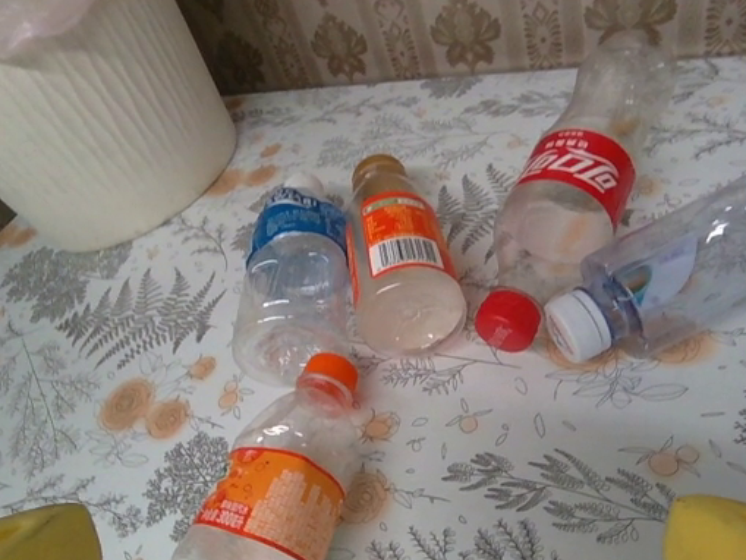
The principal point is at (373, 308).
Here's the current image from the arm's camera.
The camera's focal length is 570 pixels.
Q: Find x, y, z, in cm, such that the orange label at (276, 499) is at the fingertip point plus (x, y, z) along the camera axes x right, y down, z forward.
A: (-4.2, 4.4, 14.5)
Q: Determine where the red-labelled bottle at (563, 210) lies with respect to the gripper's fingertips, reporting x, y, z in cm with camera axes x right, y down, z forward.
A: (9.6, -8.6, 19.9)
